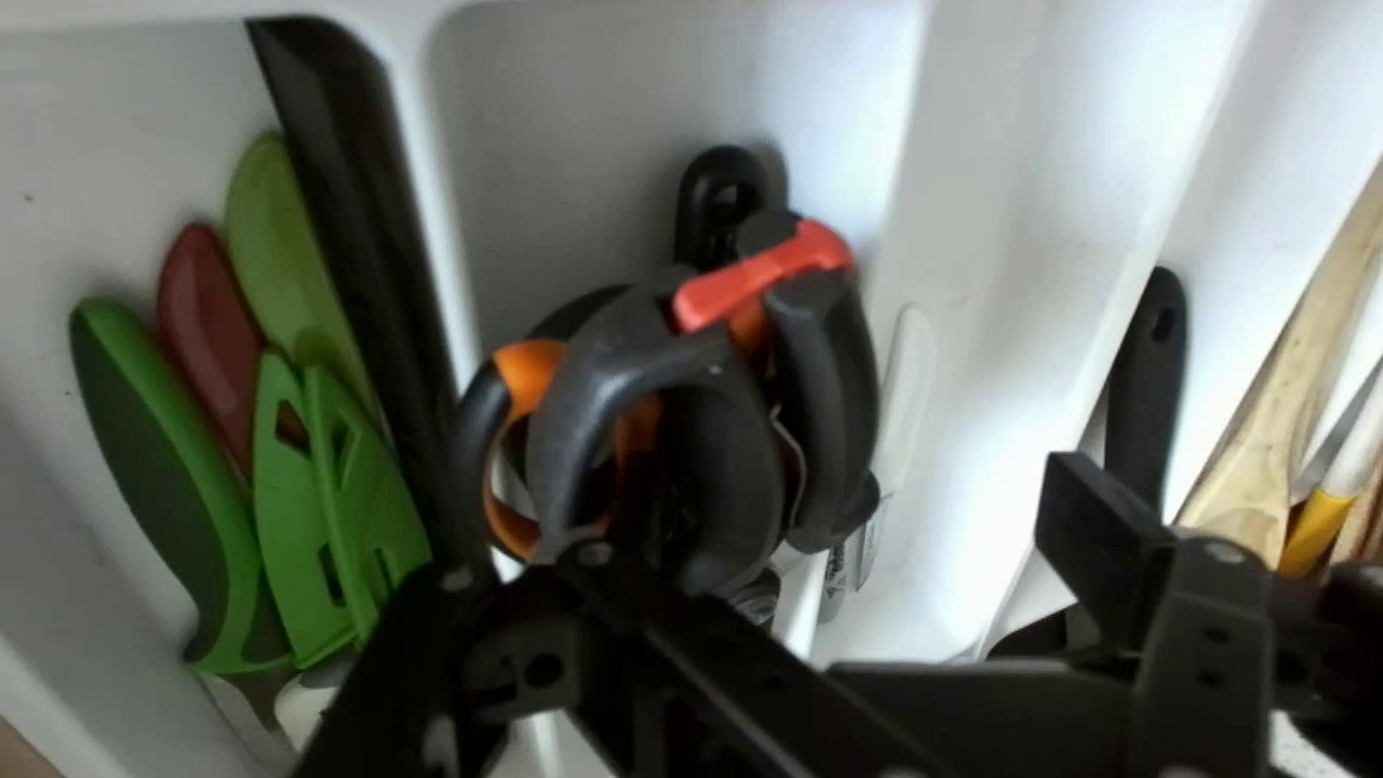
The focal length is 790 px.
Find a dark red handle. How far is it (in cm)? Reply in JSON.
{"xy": [211, 323], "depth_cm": 15.2}
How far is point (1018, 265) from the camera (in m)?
0.24
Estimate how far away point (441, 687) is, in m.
0.09
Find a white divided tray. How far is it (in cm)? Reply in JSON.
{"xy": [983, 163], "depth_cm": 22.9}
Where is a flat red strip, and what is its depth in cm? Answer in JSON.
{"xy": [761, 281], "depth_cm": 13.0}
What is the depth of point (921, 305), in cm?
25.2
